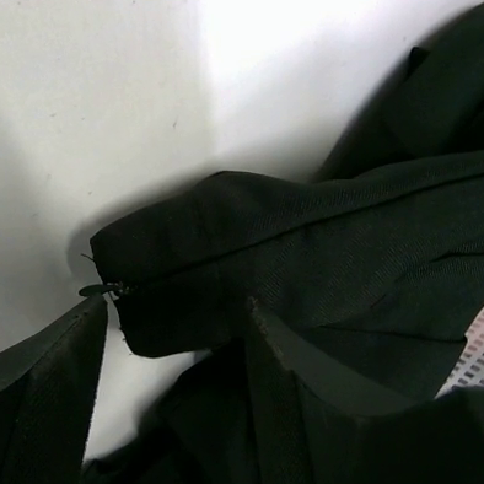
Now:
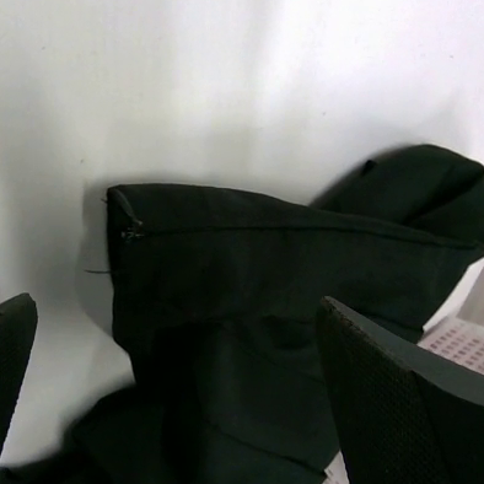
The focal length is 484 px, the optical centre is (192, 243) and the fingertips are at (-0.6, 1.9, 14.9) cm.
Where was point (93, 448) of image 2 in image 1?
[177, 429]
